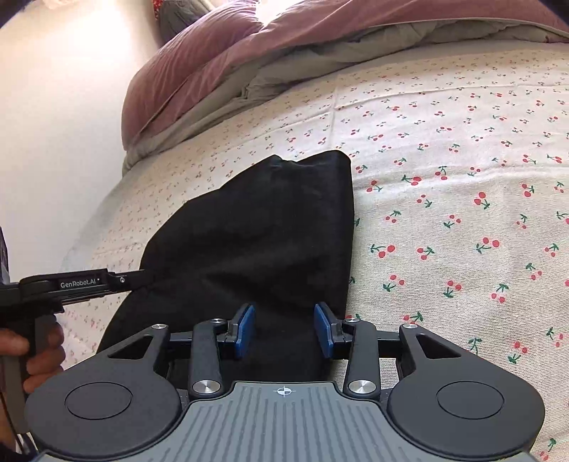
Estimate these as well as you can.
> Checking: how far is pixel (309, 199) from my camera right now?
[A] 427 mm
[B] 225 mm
B
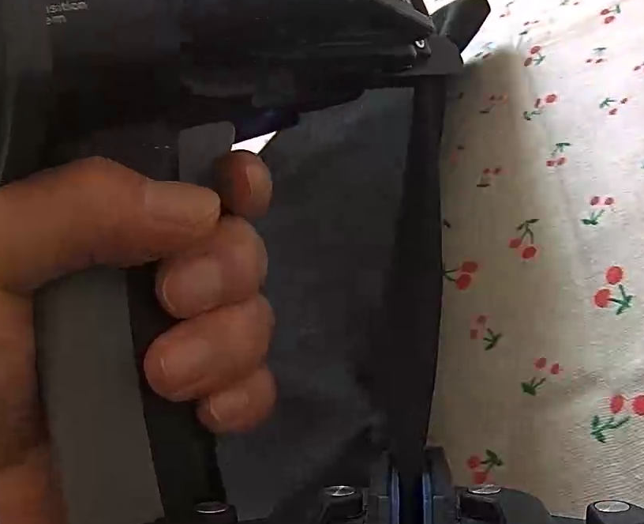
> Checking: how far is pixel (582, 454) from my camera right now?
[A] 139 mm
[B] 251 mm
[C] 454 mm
A
